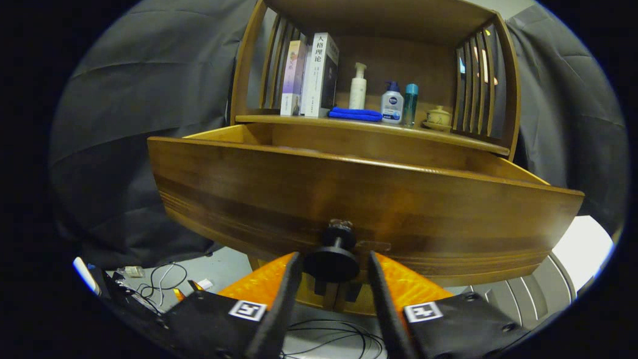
Give the 3D distance separating the drawer at [360, 206] and the folded blue cloth at [355, 113].
around 40.3 centimeters
Could you tell me how far apart the slim teal bottle at [411, 103] and the white pump bottle at [358, 86] really are?
around 16.0 centimeters
The drawer at [360, 206] or the slim teal bottle at [411, 103]: which one is nearer the camera?
the drawer
Looking at this photo, what's the depth of the folded blue cloth at [355, 113]?
around 47.7 centimeters
Give the 3D distance separating the surface at [256, 154] and the small lidded cup at [438, 116].
around 53.1 centimeters
